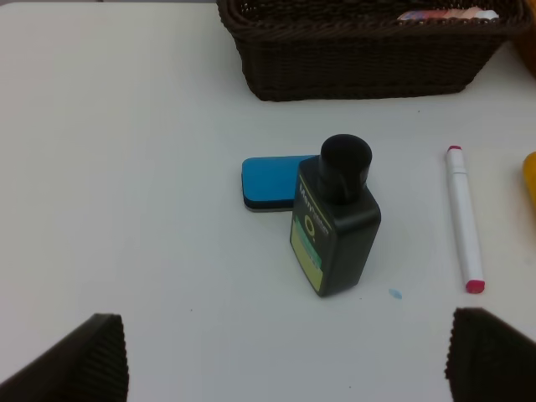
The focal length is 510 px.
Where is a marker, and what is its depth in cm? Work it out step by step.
Pixel: (462, 218)
Endpoints: (453, 221), (474, 218)
Apparent span = sqrt((474 - 453)^2 + (221 - 218)^2) = 21 px
Actual span ≈ 1.7 cm
Distance from the camera = focal length * actual span / apparent span = 510 * 1.7 / 21 = 41.3 cm
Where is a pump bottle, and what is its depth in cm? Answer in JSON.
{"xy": [335, 223], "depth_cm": 32.3}
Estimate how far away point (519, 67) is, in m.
0.58
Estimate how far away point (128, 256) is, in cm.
41.2
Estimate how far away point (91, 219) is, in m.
0.43
